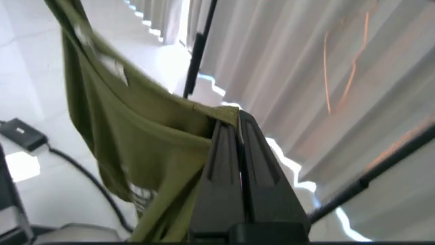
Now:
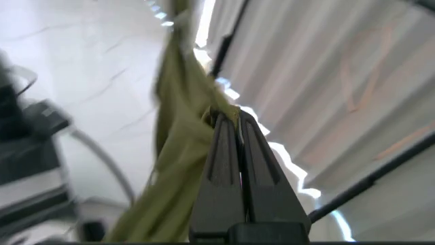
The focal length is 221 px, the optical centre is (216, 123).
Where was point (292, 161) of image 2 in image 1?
[285, 155]
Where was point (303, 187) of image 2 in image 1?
[298, 181]
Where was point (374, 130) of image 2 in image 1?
[366, 118]
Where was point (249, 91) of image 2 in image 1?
[235, 87]
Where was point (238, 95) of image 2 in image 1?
[224, 92]
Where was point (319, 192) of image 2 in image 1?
[315, 184]
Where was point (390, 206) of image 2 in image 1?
[387, 195]
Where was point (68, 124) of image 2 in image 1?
[48, 139]
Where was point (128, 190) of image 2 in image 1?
[115, 205]
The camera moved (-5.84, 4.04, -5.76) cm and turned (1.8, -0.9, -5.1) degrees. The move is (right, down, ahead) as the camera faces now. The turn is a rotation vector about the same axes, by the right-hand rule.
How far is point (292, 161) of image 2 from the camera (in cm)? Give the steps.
In image 1: (285, 155)
Lens distortion: small
Corrected for the turn = (285, 155) rotated by (-1.8, 0.9, 5.1) degrees = (286, 169)
Shift in y = 169 - 161 = 8 px, too small to triangulate
Depth by eye ≈ 154.7 cm
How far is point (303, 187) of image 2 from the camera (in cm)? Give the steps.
In image 1: (298, 181)
Lens distortion: small
Corrected for the turn = (298, 181) rotated by (-1.8, 0.9, 5.1) degrees = (297, 196)
Shift in y = 196 - 187 = 9 px, too small to triangulate
Depth by eye ≈ 144.6 cm
